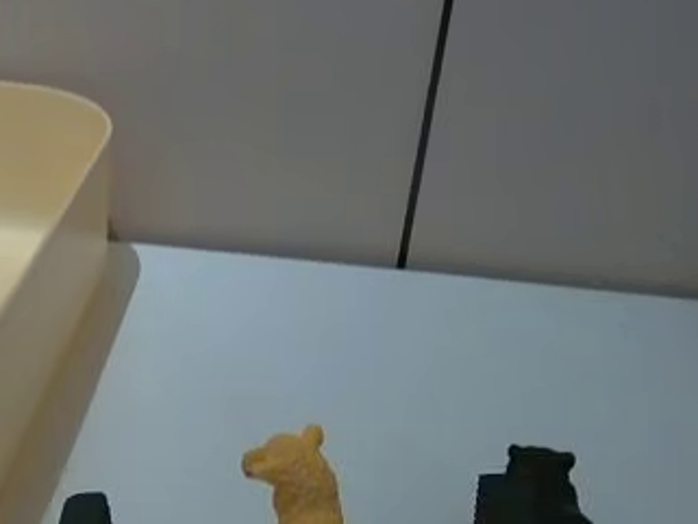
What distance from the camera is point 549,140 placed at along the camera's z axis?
1.369 ft

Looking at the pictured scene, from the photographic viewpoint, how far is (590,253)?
0.454 meters

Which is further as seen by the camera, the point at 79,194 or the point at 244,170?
the point at 244,170

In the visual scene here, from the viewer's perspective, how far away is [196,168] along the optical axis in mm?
430

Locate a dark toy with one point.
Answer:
(538, 466)

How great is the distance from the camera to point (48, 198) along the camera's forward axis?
41.6 centimetres

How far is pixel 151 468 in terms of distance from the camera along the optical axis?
0.312 meters

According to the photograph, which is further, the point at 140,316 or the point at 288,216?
the point at 288,216

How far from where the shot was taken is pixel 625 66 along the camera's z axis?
0.396 metres

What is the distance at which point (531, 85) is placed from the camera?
1.320 ft

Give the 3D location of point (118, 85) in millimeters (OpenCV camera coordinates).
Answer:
(-110, -83, 405)

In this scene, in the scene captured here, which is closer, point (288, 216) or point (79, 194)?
point (79, 194)

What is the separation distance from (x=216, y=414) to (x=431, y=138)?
0.170m

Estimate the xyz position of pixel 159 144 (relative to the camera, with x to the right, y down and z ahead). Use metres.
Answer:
(-0.094, -0.058, 0.423)

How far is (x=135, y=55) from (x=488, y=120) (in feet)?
0.546

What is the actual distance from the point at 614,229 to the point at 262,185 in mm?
179

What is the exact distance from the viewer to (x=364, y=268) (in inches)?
17.56

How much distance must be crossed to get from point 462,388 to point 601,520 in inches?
3.28
